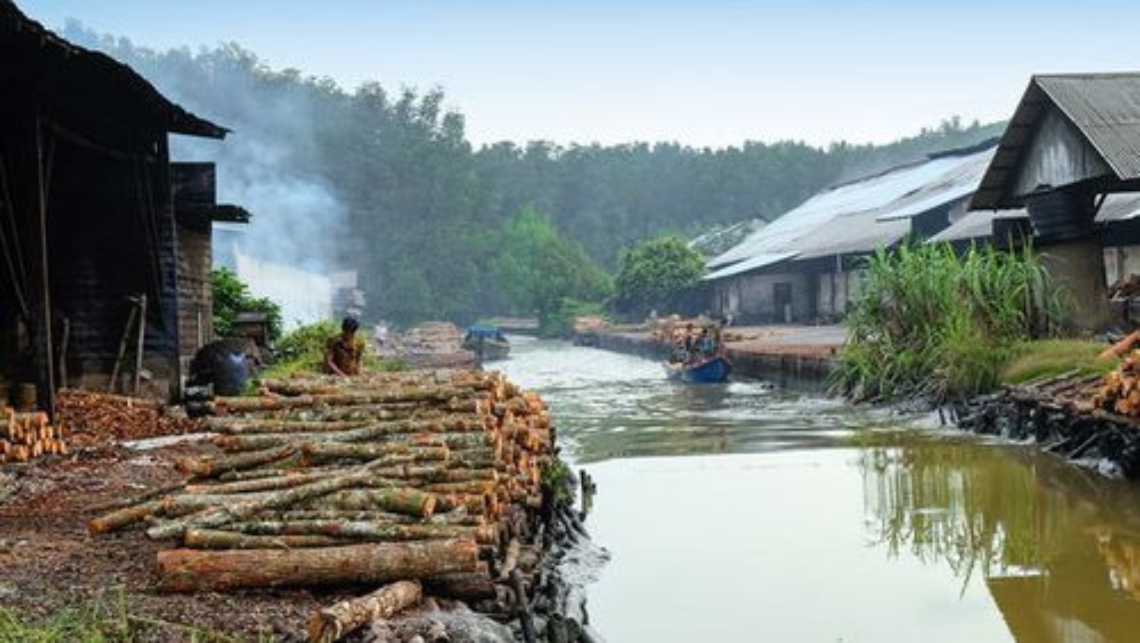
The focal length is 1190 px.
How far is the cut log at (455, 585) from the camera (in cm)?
611.7
